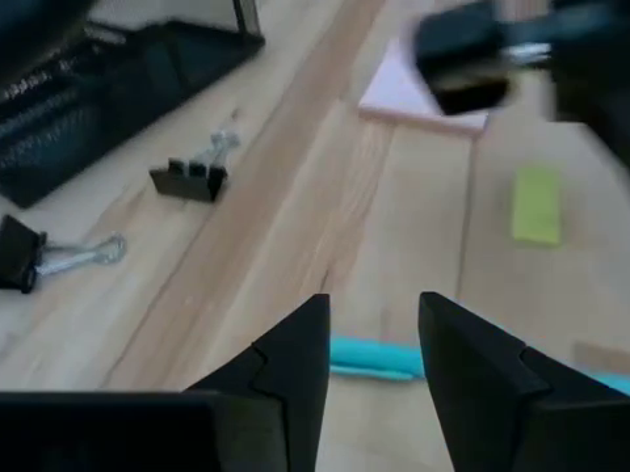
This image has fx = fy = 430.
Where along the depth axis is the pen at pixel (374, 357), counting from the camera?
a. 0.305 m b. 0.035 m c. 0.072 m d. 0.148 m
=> d
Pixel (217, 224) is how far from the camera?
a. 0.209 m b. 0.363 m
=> a
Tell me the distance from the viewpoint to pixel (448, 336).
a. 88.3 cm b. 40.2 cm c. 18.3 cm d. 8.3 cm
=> d
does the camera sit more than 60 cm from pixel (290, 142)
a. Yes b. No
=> b
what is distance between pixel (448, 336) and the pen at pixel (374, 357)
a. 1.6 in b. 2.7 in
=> b
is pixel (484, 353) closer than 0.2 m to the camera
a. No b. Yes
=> b
